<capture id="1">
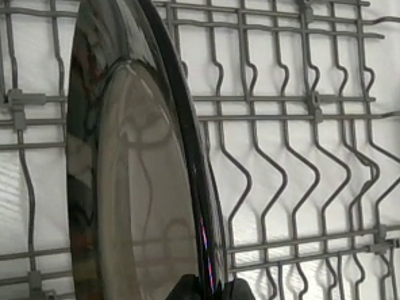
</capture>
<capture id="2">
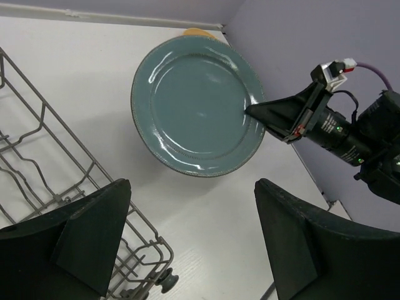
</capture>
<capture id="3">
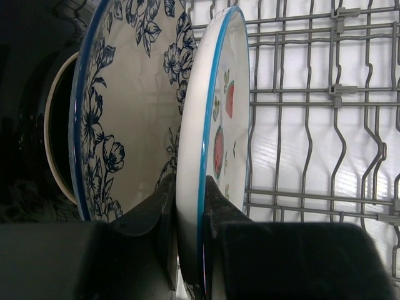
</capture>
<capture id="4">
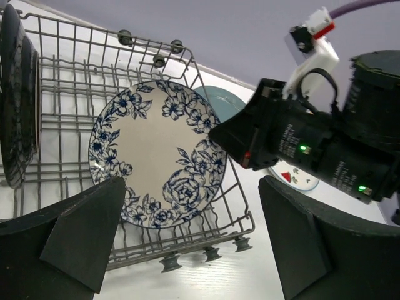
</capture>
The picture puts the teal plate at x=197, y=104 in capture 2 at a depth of fourteen inches.
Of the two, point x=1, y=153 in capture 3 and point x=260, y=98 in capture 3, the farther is point x=260, y=98 in capture 3.
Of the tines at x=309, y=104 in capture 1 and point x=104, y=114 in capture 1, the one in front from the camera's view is point x=104, y=114 in capture 1.
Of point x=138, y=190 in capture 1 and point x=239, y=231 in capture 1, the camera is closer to point x=138, y=190 in capture 1.
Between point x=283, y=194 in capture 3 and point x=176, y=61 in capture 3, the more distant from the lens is point x=283, y=194 in capture 3.
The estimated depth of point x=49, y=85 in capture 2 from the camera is seventeen inches.
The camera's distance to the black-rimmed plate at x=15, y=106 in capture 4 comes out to nine inches.
